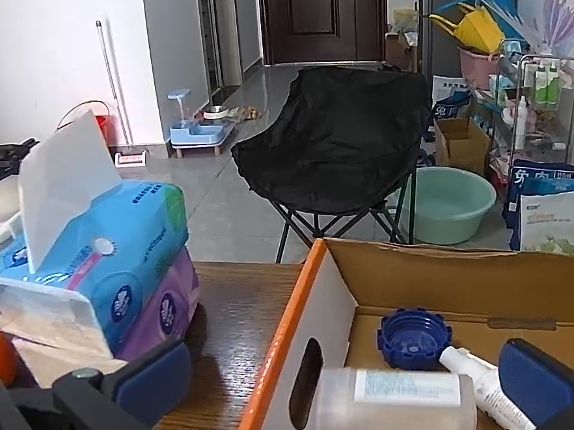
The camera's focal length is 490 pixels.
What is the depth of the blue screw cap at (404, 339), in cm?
35.1
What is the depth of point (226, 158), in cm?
253.4
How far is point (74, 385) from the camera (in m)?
0.085
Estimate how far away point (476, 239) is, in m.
1.787
